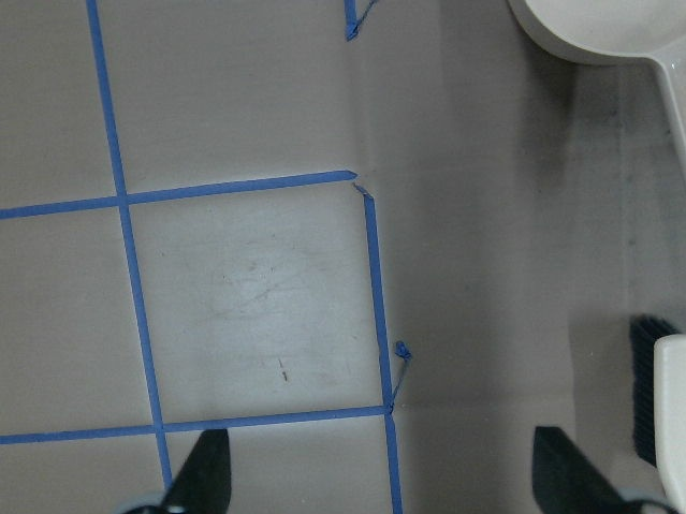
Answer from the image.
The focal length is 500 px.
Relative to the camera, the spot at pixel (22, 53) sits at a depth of 464 mm.
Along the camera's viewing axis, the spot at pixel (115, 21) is 454 mm out.
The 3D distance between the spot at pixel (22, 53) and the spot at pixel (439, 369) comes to 491 mm.
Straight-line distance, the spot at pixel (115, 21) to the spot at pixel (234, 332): 305 mm.
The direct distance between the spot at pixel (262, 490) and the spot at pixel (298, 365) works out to 142 mm.
